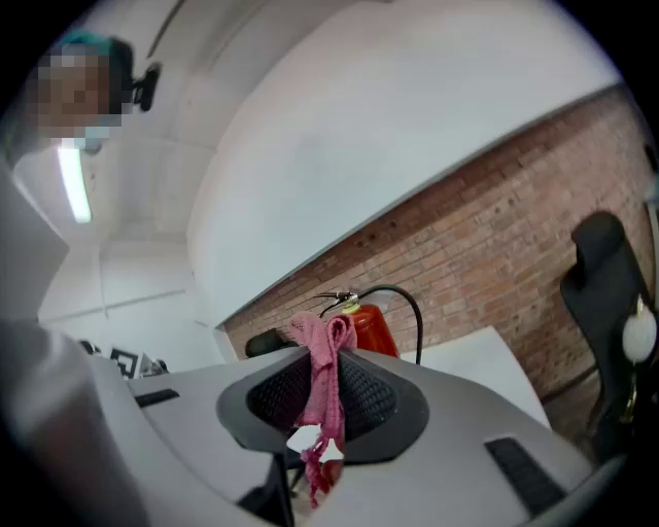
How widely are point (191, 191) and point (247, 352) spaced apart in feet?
7.061

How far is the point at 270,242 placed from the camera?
965 mm

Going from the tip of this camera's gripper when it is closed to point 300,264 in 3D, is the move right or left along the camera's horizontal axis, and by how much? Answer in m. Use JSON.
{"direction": "left", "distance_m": 0.131}

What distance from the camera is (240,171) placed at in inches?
41.93

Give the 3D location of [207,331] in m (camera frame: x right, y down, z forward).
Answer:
(-1.816, 0.927, 1.989)

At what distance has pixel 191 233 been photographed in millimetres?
2035

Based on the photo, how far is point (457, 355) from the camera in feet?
1.610

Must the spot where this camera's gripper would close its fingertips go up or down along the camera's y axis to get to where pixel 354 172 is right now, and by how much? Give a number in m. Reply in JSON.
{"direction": "up", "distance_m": 0.493}

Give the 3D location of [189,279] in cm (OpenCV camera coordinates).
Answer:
(-224.6, 12.3, 211.7)

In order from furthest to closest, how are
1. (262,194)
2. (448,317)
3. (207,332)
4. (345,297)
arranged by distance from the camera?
(207,332) > (262,194) > (448,317) > (345,297)

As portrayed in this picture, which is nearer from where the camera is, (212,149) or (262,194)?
(262,194)

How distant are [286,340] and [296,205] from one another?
3.491 feet

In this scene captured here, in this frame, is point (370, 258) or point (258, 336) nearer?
point (370, 258)

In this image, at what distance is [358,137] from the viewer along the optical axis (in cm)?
56.8

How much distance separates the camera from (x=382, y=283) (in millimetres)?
771

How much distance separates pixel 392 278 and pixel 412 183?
43.8 cm

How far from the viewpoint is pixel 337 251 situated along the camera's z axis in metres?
0.883

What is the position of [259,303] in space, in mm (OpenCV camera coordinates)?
(-611, 293, 1390)

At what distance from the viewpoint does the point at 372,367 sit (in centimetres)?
7.6

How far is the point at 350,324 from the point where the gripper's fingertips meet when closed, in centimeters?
3.0

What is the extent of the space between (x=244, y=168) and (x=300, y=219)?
0.777 m

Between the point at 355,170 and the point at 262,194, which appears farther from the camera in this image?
the point at 262,194

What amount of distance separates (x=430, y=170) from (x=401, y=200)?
0.543ft

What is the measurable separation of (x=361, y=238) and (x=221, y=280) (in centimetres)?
148.6

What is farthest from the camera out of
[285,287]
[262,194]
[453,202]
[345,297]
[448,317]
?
[285,287]

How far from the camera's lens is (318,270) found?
971 millimetres

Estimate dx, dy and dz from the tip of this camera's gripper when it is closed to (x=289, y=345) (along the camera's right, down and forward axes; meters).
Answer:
(-0.275, 0.535, 1.062)
